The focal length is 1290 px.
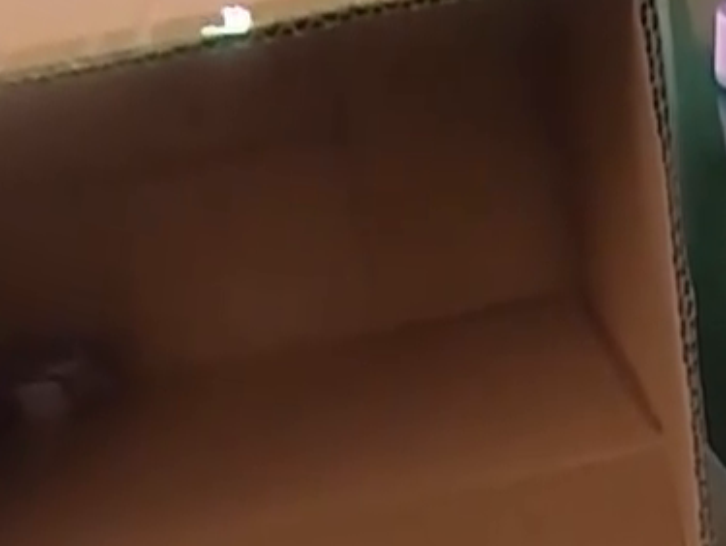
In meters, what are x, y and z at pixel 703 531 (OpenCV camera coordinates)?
(0.105, 0.080, 0.394)

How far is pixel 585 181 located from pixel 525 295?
0.372ft

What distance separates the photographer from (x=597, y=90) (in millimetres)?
434

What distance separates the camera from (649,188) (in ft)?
1.696

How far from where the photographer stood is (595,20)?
373mm

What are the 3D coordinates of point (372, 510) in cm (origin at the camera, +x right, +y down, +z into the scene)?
(0.4, 9.0, 49.3)

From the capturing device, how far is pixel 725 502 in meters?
0.452

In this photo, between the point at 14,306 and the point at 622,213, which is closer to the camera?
the point at 622,213

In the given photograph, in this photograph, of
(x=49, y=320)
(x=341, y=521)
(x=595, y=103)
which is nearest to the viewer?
(x=595, y=103)

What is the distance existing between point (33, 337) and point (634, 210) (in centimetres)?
32.8

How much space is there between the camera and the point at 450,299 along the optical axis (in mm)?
640

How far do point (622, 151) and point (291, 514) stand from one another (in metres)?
0.191

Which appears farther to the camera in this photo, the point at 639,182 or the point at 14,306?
the point at 14,306

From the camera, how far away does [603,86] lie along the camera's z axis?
432 millimetres

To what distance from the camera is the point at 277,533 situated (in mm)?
497

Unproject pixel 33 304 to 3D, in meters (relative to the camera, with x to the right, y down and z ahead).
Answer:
(-0.179, 0.017, 0.722)

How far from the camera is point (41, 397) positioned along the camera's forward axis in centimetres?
61.1

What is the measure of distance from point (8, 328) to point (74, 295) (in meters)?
0.039

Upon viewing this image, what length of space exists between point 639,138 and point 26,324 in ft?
1.229

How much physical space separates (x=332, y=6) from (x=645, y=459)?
0.254 m

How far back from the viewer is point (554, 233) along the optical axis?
56.9 centimetres

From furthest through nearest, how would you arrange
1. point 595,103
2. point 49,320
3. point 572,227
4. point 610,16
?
point 49,320
point 572,227
point 595,103
point 610,16

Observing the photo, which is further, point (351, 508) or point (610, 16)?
point (351, 508)
